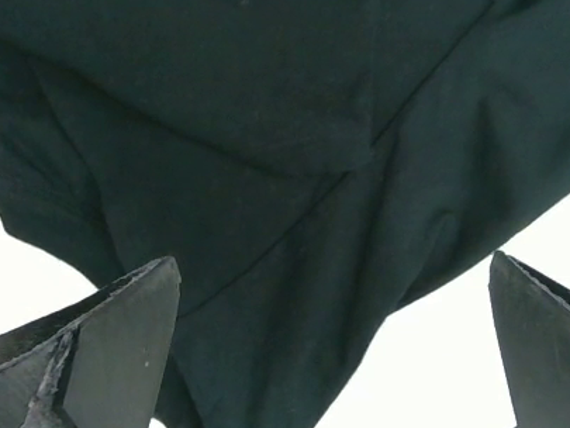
**Estimate depth: the point at (307, 134). In inches, please. A rough figure will do.**
10 inches

**What depth does the camera see the point at (414, 95) at? In inches, please. A rough figure will do.**
10 inches

**Which sits further from the lens, the point at (189, 380) or the point at (172, 318)?**
the point at (189, 380)

**How far into the scene is the point at (496, 245), counting from the camera? In inches, please. A rough figure will do.**
11 inches

**Determine whether the point at (280, 325) is positioned at a distance of less than 20 inches from the camera. Reply YES or NO.**
YES

